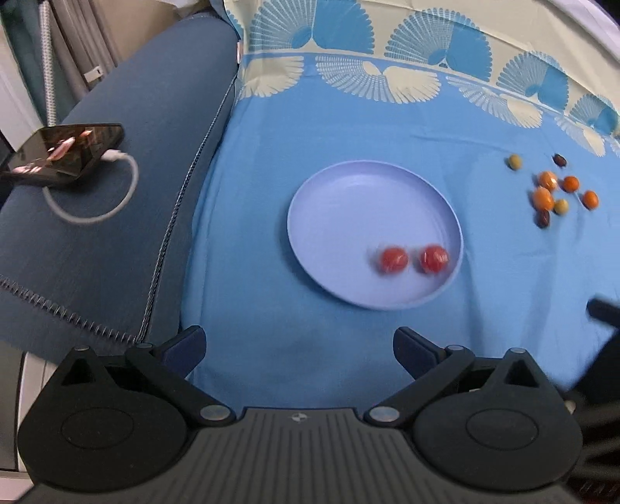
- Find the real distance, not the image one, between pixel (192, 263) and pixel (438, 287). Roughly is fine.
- 10 inches
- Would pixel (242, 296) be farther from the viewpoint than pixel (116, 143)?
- Yes
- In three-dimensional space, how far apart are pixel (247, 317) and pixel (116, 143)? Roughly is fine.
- 8 inches
